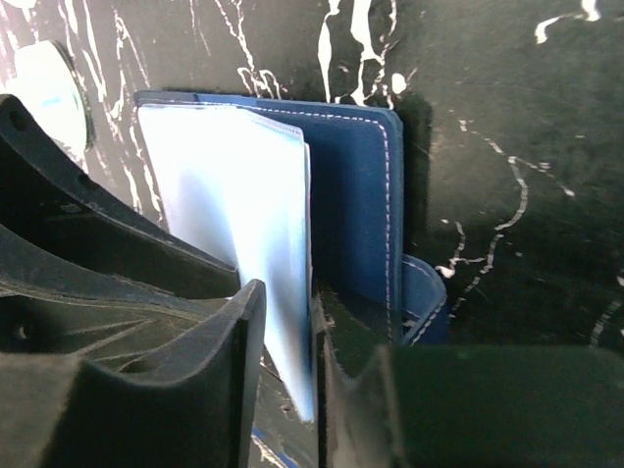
Seen from the camera, the pale blue inner sleeve near <234, 185> lies at a depth of 17.3 centimeters.
The camera sees the navy cover near <361, 194> at a depth of 12.9 centimeters.
The distance from the camera to pixel <611, 206> is 8.3 centimeters.
The distance between the camera and pixel <541, 238> comes out to 9.5 centimeters.
Pixel <511, 152> has a depth from the camera of 9.3 centimeters.
The picture puts pixel <460, 255> at a depth of 11.2 centimeters.
In camera coordinates, pixel <517, 285> has a depth of 10.3 centimeters.
The estimated depth of pixel <492, 42> from the camera is 8.9 centimeters.
